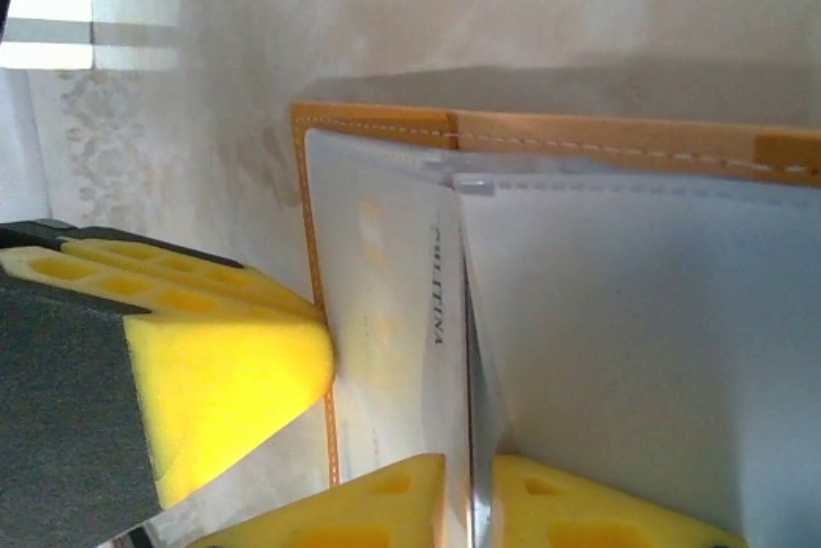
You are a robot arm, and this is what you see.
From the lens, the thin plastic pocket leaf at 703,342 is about 0.067 metres away.
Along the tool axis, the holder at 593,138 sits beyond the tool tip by 0.010 metres.
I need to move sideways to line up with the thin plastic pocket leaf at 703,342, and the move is 0.025 metres right.
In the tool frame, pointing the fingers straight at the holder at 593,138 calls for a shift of 0.016 metres right and 0.051 metres up.
